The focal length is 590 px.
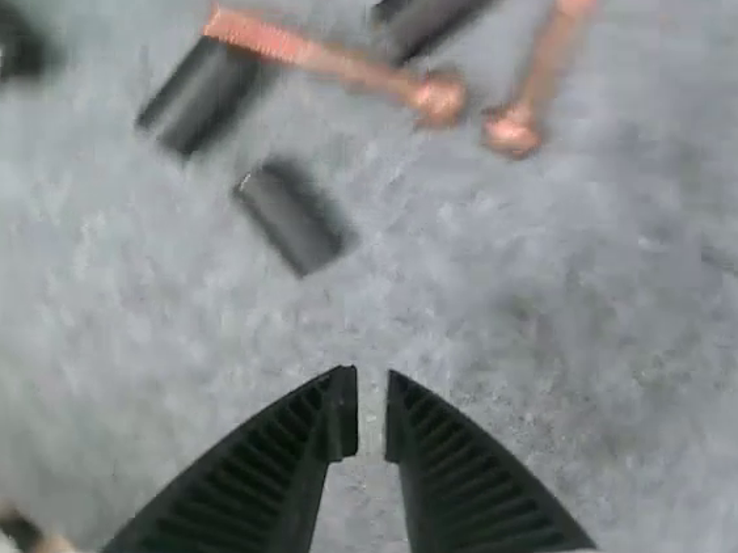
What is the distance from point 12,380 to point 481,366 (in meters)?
0.15

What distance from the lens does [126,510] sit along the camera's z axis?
21.0 cm

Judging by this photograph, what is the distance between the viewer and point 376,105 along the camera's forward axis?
0.19 metres

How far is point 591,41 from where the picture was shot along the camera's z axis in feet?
0.62

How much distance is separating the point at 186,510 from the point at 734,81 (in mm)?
213

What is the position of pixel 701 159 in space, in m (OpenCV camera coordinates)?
(0.116, -0.041, 0.203)

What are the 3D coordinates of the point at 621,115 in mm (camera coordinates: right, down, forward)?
(85, -54, 196)

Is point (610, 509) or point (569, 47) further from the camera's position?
point (610, 509)

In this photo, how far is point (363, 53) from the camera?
18.3cm

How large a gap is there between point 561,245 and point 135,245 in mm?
140

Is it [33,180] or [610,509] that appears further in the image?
[610,509]

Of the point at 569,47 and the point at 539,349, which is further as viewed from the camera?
the point at 539,349

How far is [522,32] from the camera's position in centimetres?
18.7

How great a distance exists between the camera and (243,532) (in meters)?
0.09

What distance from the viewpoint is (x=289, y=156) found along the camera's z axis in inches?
7.35

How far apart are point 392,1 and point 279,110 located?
0.05 metres

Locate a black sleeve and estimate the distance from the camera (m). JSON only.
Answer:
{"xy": [292, 216], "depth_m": 0.188}

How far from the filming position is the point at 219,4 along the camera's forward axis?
0.17 m
